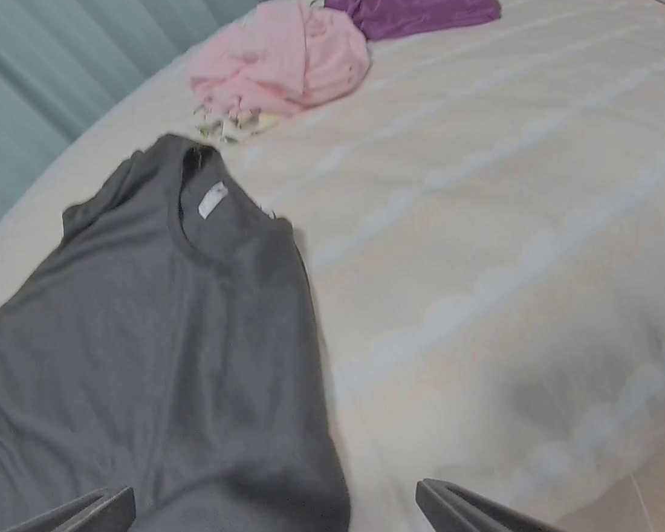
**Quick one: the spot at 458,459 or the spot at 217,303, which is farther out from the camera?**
The spot at 217,303.

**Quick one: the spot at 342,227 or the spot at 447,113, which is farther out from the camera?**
The spot at 447,113.

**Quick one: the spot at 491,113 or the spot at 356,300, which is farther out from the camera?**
The spot at 491,113.

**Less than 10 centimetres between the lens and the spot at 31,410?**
No.

